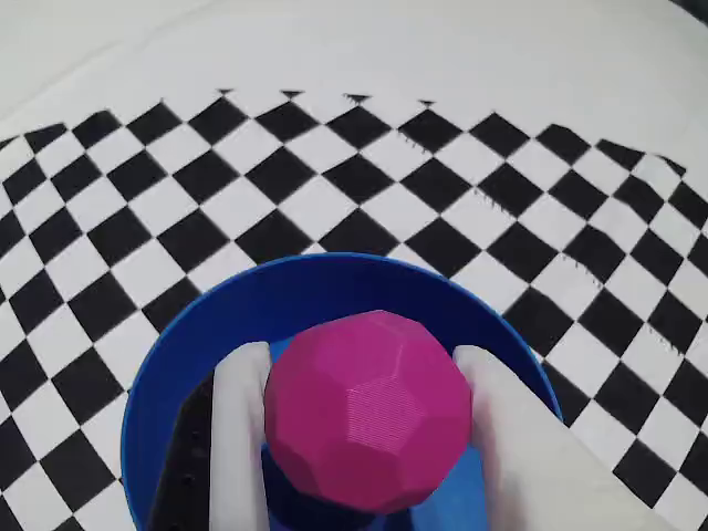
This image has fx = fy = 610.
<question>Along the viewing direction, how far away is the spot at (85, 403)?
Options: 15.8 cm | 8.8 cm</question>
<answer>15.8 cm</answer>
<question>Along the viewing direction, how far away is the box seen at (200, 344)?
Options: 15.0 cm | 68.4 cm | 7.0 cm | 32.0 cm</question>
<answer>15.0 cm</answer>
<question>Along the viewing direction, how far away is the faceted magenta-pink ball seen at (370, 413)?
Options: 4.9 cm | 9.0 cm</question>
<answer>9.0 cm</answer>
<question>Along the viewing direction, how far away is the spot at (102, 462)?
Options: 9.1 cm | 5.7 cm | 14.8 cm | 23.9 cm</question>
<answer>14.8 cm</answer>
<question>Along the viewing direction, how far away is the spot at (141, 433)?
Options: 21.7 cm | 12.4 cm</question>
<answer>12.4 cm</answer>
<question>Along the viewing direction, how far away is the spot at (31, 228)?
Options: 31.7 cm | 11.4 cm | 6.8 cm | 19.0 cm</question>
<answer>19.0 cm</answer>
